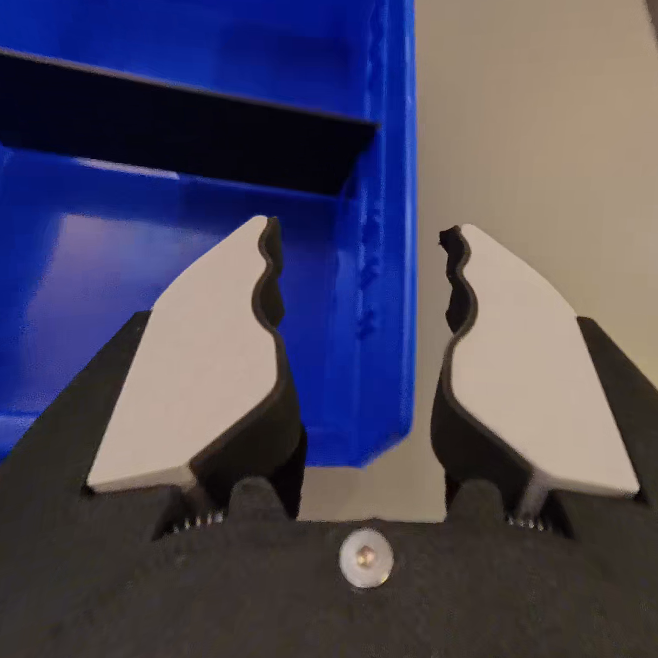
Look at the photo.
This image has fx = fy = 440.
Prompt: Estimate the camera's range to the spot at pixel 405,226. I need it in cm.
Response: 15.4 cm

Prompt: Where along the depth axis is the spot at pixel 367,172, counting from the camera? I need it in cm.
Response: 20.2 cm

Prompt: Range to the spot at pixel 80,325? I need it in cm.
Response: 23.1 cm

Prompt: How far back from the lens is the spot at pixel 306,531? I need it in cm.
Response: 5.7 cm

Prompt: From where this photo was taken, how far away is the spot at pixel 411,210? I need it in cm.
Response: 15.5 cm

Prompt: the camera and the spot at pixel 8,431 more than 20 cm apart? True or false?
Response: False

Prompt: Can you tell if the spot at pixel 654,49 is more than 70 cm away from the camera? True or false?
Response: False

